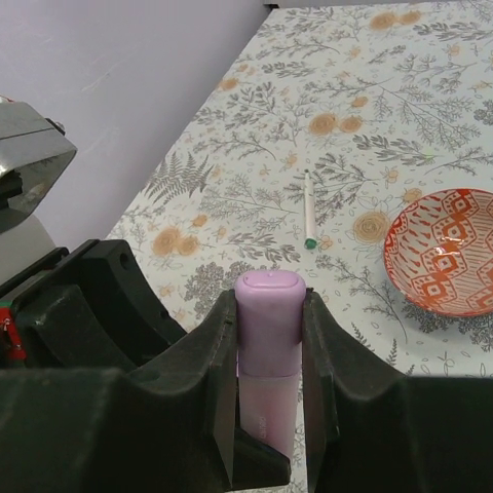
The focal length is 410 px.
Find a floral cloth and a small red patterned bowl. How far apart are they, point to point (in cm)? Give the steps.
Floral cloth: pixel (403, 102), depth ≈ 50.1 cm
Small red patterned bowl: pixel (462, 247), depth ≈ 37.2 cm
Difference in the image plane ≈ 18.2 cm
Depth difference = 50.1 − 37.2 = 12.9 cm
Straight-line distance = √(difference in the image plane² + depth difference²) = √(18.2² + 12.9²) = 22.3 cm
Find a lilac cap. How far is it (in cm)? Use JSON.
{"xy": [270, 297], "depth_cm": 12.9}
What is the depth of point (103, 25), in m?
0.55
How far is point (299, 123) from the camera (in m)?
0.56
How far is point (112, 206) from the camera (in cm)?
64.5
